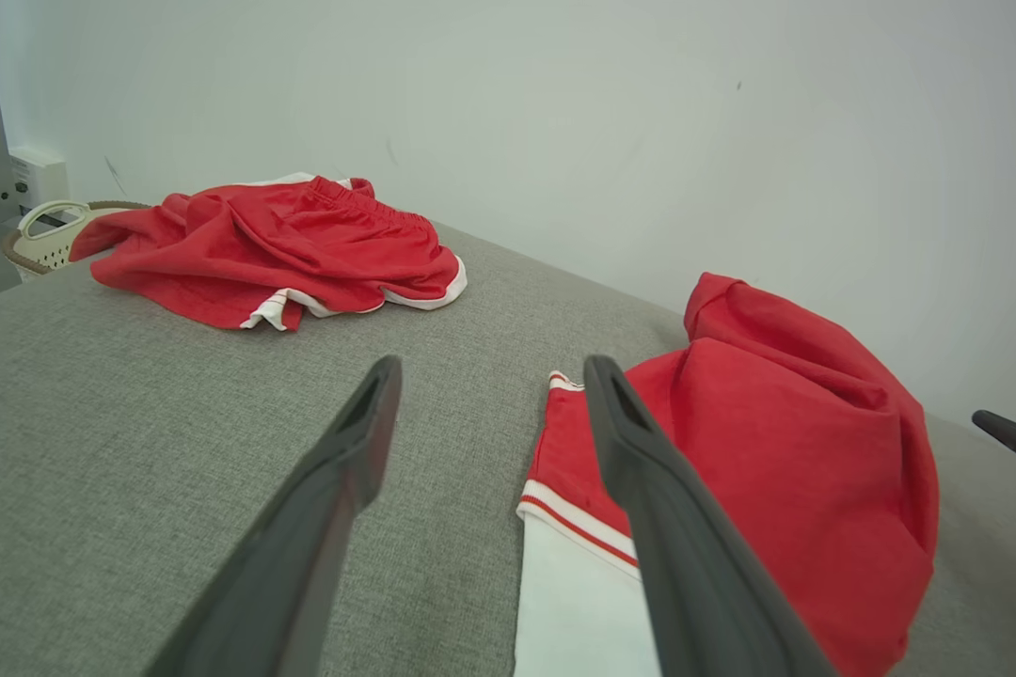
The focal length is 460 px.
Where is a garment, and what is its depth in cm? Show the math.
Pixel: (249, 252)
Endpoints: (99, 281), (434, 231)
Apparent span = √((434 − 99)² + (281 − 231)²) = 339 px
True span ≈ 20.9 cm
Distance from the camera = focal length × true span ÷ apparent span = 460 × 20.9 ÷ 339 = 28.4 cm
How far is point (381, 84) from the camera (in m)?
0.59
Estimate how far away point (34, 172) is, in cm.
69.7
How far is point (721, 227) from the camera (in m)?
0.58
